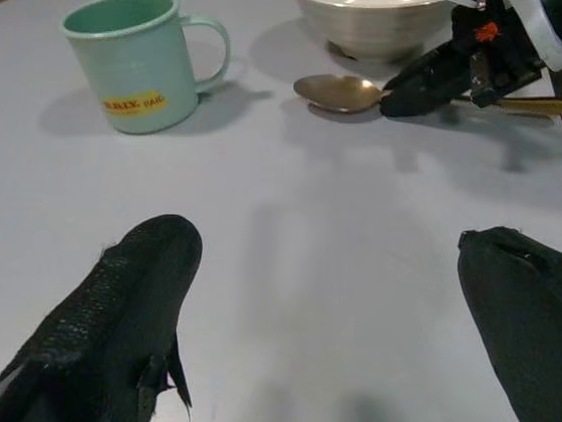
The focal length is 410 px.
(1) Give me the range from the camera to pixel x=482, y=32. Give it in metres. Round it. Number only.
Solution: 0.23
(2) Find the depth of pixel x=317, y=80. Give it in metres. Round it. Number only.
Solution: 0.33
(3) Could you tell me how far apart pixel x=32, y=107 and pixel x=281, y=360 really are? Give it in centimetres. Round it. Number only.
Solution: 32
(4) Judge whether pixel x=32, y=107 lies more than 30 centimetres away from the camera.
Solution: Yes
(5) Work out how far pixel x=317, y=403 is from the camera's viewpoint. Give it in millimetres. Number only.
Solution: 172
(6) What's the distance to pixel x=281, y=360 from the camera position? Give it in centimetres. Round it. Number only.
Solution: 19
